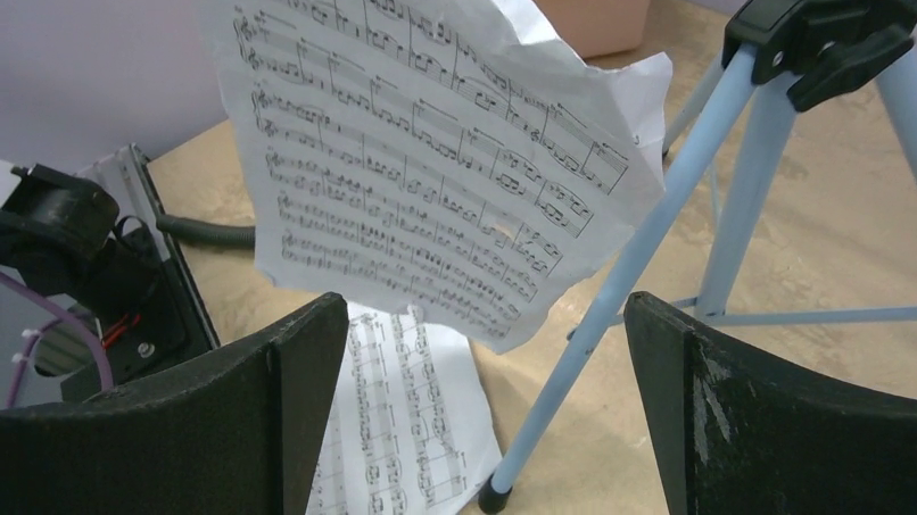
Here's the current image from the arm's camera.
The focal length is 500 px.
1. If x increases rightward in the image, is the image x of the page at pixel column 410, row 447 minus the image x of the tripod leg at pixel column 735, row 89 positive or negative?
negative
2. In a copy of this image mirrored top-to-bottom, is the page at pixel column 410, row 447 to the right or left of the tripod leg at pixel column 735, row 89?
left
